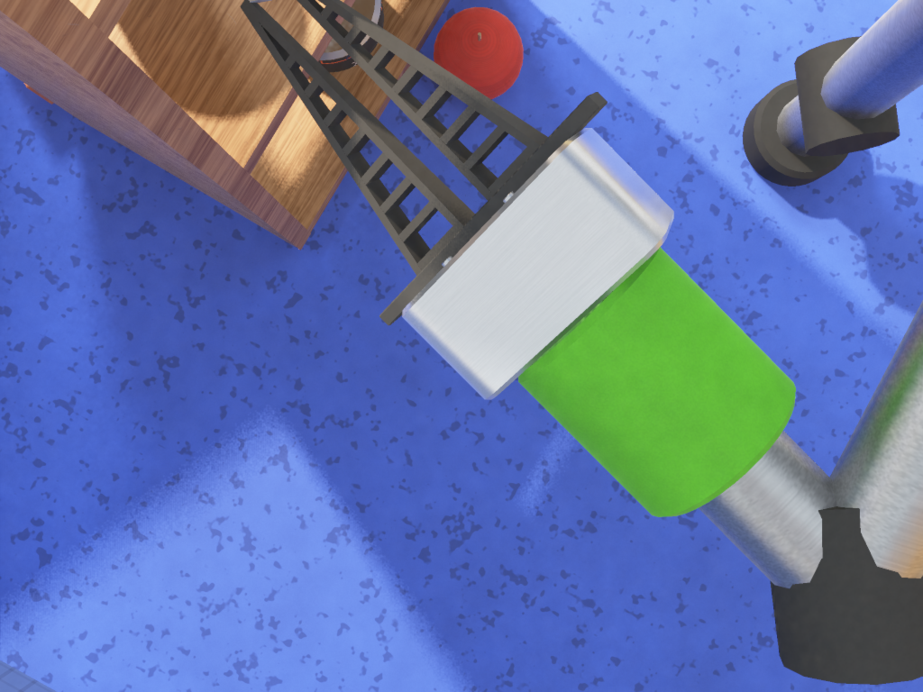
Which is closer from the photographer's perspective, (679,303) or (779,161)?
(679,303)

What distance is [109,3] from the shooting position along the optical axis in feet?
0.95

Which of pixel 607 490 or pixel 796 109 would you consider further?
pixel 607 490

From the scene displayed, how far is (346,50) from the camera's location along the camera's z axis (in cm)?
33.4

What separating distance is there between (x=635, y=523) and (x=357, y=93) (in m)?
0.40

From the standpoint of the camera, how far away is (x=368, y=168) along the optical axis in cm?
35.7

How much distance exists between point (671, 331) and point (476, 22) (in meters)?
0.41

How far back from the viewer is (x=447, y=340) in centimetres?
33.6

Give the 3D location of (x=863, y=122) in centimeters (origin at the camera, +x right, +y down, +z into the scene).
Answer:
(25.8, -14.3, 57.4)

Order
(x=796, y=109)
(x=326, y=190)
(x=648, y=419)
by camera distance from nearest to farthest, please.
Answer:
(x=648, y=419) → (x=796, y=109) → (x=326, y=190)

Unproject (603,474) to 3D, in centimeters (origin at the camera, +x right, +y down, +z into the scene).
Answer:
(11.1, 10.0, 69.9)

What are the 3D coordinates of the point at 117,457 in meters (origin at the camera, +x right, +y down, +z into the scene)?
(-0.268, 0.087, 0.698)

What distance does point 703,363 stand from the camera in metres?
0.31

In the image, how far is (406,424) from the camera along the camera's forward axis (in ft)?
2.30

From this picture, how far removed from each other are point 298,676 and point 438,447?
0.21 metres

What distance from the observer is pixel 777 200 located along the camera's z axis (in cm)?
70.6

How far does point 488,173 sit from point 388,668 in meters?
0.47

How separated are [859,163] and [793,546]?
0.48 metres

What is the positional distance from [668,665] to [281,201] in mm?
467

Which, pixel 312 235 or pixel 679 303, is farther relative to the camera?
pixel 312 235

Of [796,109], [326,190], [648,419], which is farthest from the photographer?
[326,190]

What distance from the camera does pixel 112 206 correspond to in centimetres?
70.5

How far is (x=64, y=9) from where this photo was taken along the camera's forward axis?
269 mm
